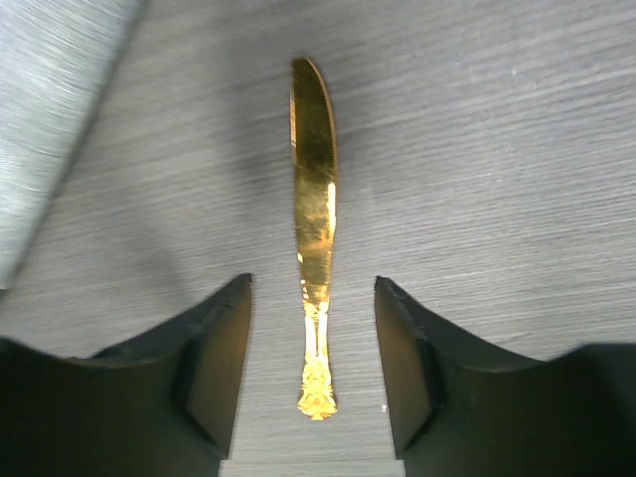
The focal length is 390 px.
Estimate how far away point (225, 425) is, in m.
0.11
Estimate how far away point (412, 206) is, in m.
0.18
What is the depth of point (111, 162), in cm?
17.8
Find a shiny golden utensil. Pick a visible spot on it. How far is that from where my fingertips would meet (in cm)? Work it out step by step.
Where the fingertips would meet: at (312, 285), depth ≈ 14.9 cm
Shiny golden utensil: at (314, 153), depth ≈ 15.9 cm
Ahead = object depth - fingertip depth = 15.9 - 14.9 = 1.0 cm
Right of the fingertips ≈ 0.1 cm
Down from the fingertips ≈ -5.2 cm
Distance = √(ahead² + right² + down²) = √(1.0² + 0.1² + (-5.2)²) = 5.3 cm
